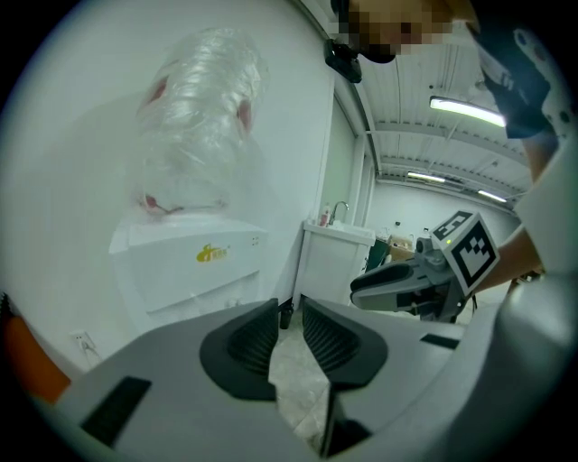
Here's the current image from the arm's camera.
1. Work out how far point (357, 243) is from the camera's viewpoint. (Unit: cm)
83.6 centimetres
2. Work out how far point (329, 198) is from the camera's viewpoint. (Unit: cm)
171.3 centimetres
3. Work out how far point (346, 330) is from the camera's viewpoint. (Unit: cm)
6.3 centimetres
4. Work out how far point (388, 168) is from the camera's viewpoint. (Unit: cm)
368.8 centimetres
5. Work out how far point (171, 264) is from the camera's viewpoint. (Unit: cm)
15.0 centimetres
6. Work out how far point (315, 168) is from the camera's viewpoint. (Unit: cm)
101.4 centimetres
